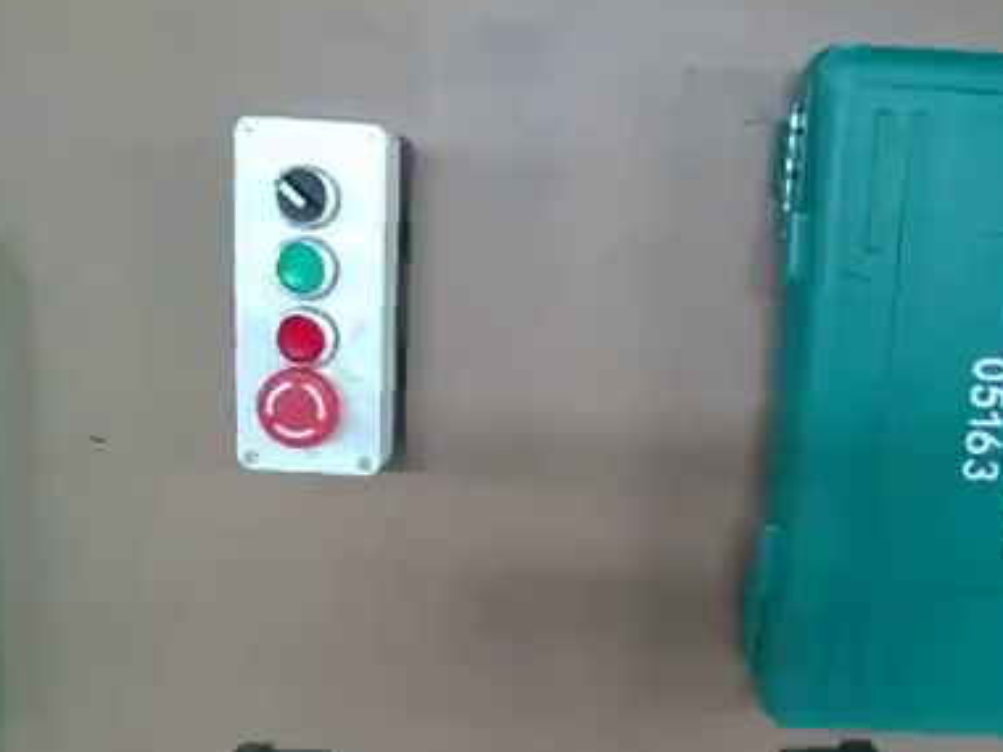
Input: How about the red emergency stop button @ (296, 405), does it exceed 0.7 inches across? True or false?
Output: True.
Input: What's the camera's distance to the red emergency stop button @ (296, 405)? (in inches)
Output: Approximately 19.2 inches.
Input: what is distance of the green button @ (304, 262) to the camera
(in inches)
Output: Approximately 18.8 inches.
